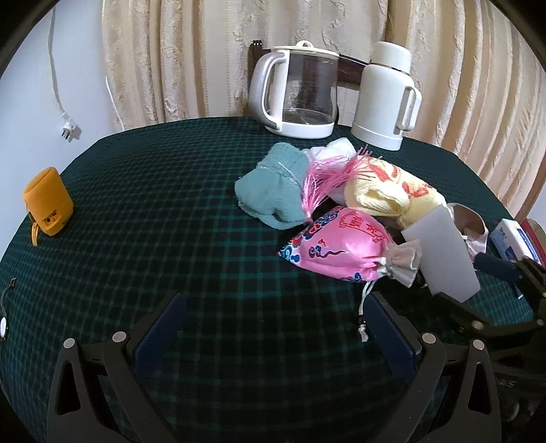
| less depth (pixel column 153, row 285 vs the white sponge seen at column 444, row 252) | the white sponge seen at column 444, row 252 |
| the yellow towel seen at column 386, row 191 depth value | 6 inches |
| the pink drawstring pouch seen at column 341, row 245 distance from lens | 6 inches |
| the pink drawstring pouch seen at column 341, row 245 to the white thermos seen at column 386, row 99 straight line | 14 inches |
